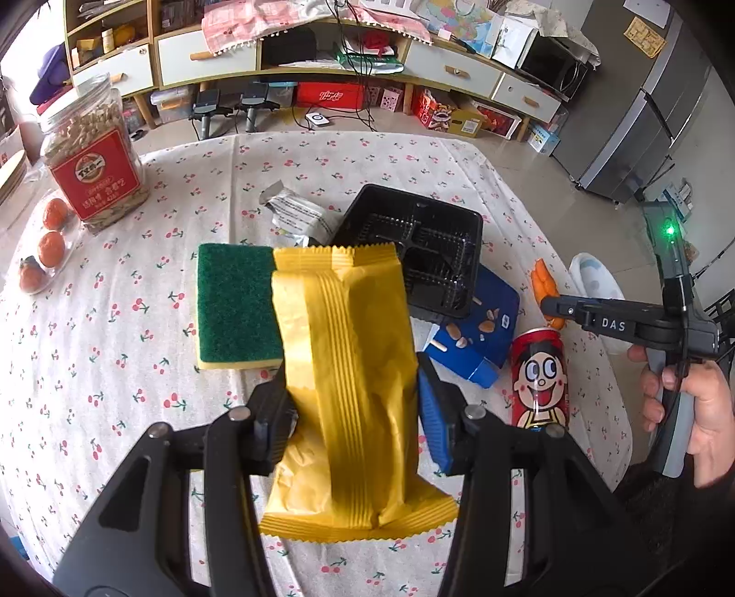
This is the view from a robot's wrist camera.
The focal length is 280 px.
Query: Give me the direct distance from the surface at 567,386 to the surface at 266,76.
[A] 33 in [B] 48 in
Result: B
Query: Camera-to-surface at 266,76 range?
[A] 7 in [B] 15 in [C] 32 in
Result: C
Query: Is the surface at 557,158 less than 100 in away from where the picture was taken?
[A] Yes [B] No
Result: A
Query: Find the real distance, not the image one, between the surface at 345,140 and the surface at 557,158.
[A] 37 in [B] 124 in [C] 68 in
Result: C
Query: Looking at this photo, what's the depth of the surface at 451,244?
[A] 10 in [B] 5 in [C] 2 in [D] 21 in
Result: A
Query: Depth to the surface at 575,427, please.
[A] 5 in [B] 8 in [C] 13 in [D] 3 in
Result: B
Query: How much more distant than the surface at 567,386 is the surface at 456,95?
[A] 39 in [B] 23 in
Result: A
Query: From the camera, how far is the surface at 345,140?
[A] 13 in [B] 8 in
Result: A
